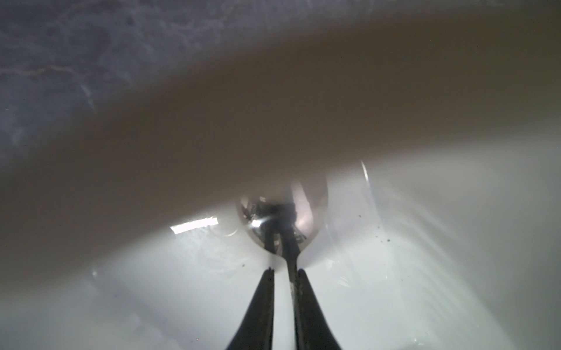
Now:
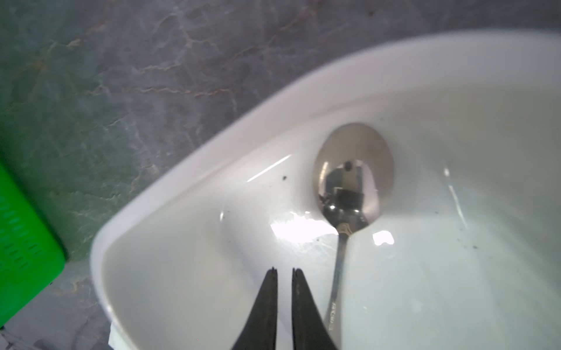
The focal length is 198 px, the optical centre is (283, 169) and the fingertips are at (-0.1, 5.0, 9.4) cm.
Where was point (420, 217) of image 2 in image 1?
[347, 221]
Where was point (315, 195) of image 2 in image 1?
[238, 208]
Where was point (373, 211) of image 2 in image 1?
[308, 224]
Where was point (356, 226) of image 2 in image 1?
[293, 241]
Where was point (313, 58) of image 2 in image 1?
[218, 36]
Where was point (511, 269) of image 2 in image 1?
[413, 255]
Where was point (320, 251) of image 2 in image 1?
[250, 274]
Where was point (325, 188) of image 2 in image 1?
[249, 200]
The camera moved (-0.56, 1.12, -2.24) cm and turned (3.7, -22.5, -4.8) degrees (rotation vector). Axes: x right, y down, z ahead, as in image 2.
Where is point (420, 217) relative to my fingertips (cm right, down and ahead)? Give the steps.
In image 1: (347, 221)
Lens distortion: small
Corrected for the turn = (347, 221) rotated by (-3.7, 22.5, 4.8) degrees = (447, 260)
Shift in y = 260 - 217 = 43 px
Pixels from centre = 260 - 169 = 91 px
Depth = (focal length × move down - pixels from centre × move ahead) / shift = (198 × 1.12 - 91 × (-2.24)) / 43 = (221.76 - (-203.84)) / 43 = 425.6 / 43 = 9.9 cm
Right of the camera = (x - centre x) × depth / focal length = (420 - 283) × 9.9 / 198 = 6.8 cm
Down from the camera = (y - centre y) × depth / focal length = (217 - 169) × 9.9 / 198 = 2.4 cm
Offset = (right, down, depth) - fingertips = (6.8, 2.4, 9.9) - (-0.1, 5.0, 9.4) = (6.9, -2.6, 0.5) cm
If I closed now, would that point be between the fingertips? no
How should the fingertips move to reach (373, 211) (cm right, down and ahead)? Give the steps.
In image 1: (308, 224)
Lens distortion: small
Corrected for the turn = (308, 224) rotated by (-3.7, 22.5, 4.8) degrees = (391, 253)
Shift in y = 253 - 211 = 42 px
Pixels from centre = 253 - 169 = 84 px
Depth = (focal length × move down - pixels from centre × move ahead) / shift = (198 × 1.12 - 84 × (-2.24)) / 42 = (221.76 - (-188.16)) / 42 = 409.92 / 42 = 9.8 cm
Right of the camera = (x - centre x) × depth / focal length = (373 - 283) × 9.8 / 198 = 4.5 cm
Down from the camera = (y - centre y) × depth / focal length = (211 - 169) × 9.8 / 198 = 2.1 cm
Offset = (right, down, depth) - fingertips = (4.5, 2.1, 9.8) - (-0.1, 5.0, 9.4) = (4.6, -2.9, 0.4) cm
If I closed now, would that point be between the fingertips? no
